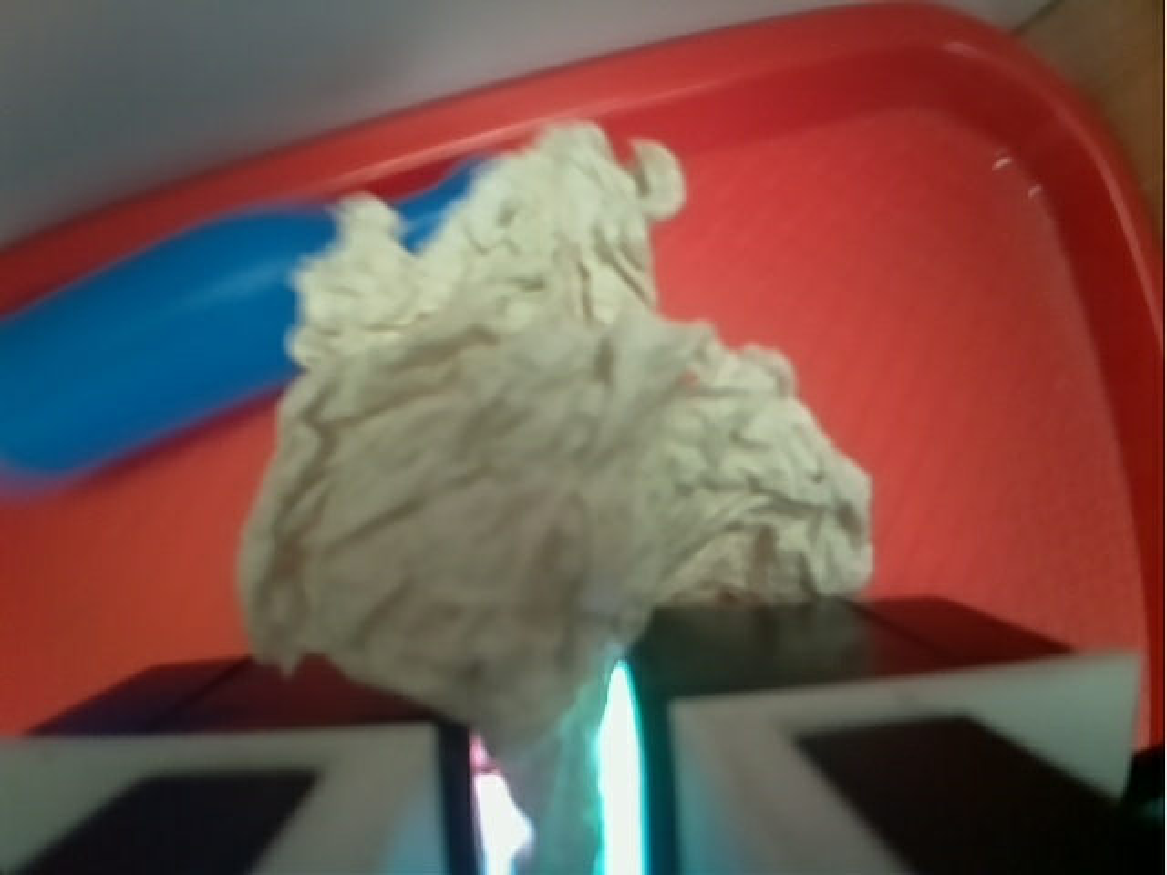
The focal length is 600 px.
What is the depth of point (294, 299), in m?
0.110
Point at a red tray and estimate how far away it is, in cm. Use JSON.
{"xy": [949, 274], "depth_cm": 13.4}
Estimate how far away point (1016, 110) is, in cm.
12.6
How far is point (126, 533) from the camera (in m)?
0.126
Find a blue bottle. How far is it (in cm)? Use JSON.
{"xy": [146, 356], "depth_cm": 10.8}
